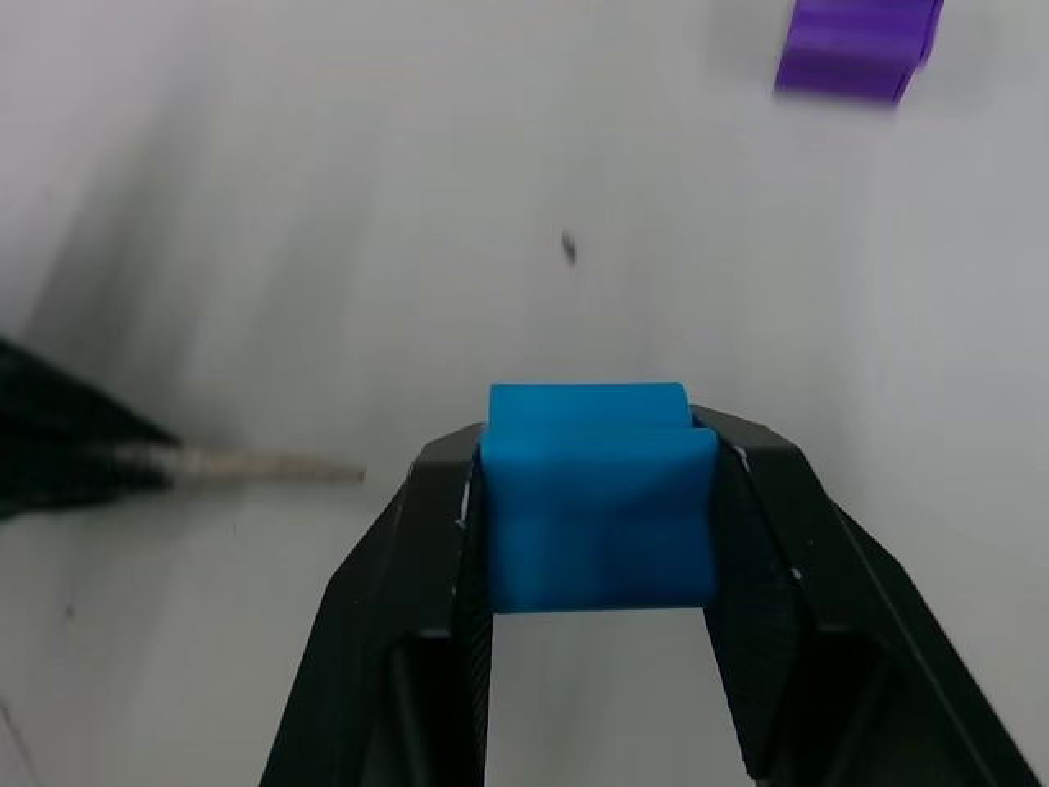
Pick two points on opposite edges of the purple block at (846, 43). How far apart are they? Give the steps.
Real span ≈ 3.0 cm
Opposite edges: (788, 36), (928, 53)
Span in the image = √((928 - 788)² + (53 - 36)²) = 141 px
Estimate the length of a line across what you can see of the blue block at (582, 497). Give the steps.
Real span ≈ 2.7 cm
Opposite edges: (488, 498), (709, 496)
Span in the image = √((709 - 488)² + (498 - 496)²) = 221 px
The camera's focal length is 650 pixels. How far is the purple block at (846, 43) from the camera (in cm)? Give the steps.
Depth = focal length · real span / span in the image = 650 · 3.0 / 141 = 13.8 cm
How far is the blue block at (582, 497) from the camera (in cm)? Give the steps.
Depth = focal length · real span / span in the image = 650 · 2.7 / 221 = 7.9 cm
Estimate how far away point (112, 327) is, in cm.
16.5
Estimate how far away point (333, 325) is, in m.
0.157
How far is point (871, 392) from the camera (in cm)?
13.2
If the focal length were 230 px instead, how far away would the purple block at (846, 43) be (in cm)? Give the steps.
Depth = focal length · real span / span in the image = 230 · 3.0 / 141 = 4.9 cm
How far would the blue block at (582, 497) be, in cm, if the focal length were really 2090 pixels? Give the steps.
Depth = focal length · real span / span in the image = 2090 · 2.7 / 221 = 25.5 cm
